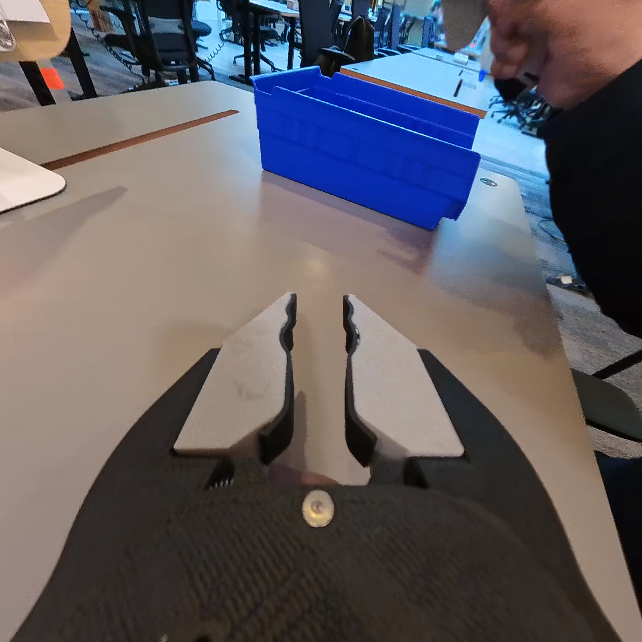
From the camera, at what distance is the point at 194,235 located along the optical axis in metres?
0.277

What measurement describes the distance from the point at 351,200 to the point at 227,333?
27.4cm

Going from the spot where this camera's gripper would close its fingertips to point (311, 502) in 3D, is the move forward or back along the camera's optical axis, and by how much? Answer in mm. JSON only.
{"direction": "back", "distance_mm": 101}

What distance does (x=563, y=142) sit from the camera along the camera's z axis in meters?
0.252

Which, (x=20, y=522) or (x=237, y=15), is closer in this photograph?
(x=20, y=522)

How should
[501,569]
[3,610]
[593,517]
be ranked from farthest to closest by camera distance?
[593,517], [3,610], [501,569]

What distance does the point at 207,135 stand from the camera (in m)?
0.447

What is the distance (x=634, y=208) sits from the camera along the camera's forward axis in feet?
0.767

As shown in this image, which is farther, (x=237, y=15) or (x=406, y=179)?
(x=237, y=15)

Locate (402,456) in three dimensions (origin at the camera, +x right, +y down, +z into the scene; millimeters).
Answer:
(19, 32, 63)

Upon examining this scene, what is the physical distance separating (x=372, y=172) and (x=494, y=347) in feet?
0.820

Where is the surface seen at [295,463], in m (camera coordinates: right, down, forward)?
(-0.015, 0.085, 0.161)

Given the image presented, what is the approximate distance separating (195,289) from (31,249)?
0.140m

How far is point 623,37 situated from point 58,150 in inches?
22.09

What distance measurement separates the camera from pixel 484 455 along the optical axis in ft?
0.205

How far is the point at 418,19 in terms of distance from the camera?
183.36 inches

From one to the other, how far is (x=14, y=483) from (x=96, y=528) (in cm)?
14.3

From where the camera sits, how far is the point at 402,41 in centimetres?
476.1

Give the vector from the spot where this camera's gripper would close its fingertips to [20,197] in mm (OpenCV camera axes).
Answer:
(-293, -106, 110)

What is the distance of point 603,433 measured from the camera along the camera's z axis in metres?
1.095

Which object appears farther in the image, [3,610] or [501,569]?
[3,610]

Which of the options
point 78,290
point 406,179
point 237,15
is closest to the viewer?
point 78,290

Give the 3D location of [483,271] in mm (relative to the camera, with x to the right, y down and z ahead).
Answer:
(199, -60, 330)

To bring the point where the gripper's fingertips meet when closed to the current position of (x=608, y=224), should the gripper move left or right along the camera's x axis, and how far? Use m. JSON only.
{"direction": "right", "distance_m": 0.271}

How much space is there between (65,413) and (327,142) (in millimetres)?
364

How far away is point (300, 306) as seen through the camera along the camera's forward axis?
0.241 m

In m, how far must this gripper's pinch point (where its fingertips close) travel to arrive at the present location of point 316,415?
0.083
